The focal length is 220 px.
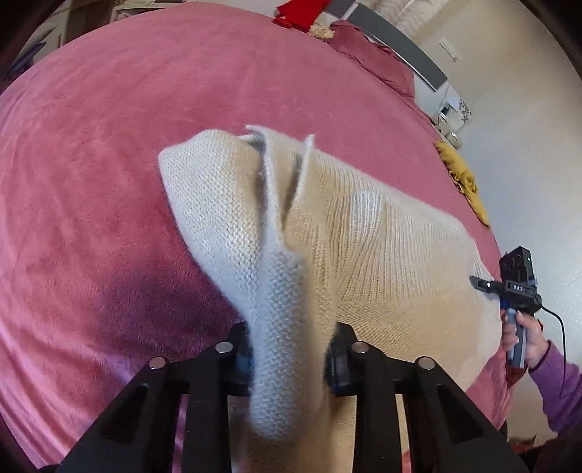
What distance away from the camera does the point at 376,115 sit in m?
0.364

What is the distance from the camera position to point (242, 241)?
96mm

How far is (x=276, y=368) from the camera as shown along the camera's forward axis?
0.069 m

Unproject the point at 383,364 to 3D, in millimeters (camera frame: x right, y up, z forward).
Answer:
(34, -43, 66)

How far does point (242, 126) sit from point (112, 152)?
0.123 m

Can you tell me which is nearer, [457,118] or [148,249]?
[148,249]

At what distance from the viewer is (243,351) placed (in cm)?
7.6

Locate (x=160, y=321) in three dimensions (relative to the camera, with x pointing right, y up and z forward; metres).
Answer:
(-0.069, -0.041, 0.101)

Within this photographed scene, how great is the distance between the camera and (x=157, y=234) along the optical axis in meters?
0.119

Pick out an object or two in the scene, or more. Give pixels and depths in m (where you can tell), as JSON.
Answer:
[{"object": "cream sweater", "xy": [363, 254], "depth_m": 0.149}, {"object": "pink bed", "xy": [91, 181]}]

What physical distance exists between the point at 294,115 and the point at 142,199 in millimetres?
198

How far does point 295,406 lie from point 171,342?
2.87 inches

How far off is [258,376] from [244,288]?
3.7cm

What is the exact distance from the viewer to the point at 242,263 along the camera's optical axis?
94 mm

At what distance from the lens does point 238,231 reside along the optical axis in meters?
0.097

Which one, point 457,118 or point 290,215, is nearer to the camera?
point 290,215

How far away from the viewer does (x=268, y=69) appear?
28.8 cm

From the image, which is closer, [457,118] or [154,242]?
[154,242]
